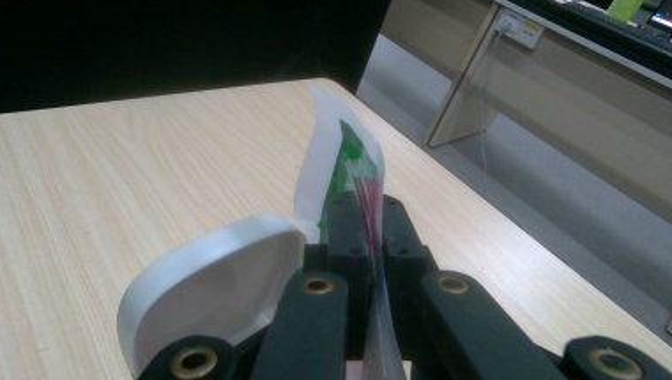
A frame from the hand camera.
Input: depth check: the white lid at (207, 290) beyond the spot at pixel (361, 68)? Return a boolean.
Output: False
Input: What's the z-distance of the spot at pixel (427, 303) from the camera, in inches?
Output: ~2.6 inches
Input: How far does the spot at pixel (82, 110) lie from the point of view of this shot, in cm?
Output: ~42.2 centimetres
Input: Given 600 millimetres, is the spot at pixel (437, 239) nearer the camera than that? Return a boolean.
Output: True
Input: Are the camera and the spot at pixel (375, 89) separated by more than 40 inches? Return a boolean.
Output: True
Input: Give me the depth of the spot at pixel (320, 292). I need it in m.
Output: ~0.068 metres
